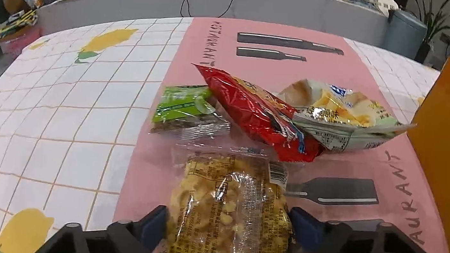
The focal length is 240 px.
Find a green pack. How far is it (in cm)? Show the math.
Position in the image: (181, 102)
Edges: (157, 105), (210, 96)
Span in pixels = sqrt((210 - 157)^2 + (105 - 96)^2) = 54 px
Real span ≈ 4.1 cm
Distance from the camera = focal length * real span / span in pixels = 240 * 4.1 / 54 = 18.2 cm
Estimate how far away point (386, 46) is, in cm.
115.0
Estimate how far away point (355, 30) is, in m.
1.203
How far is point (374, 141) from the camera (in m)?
0.160
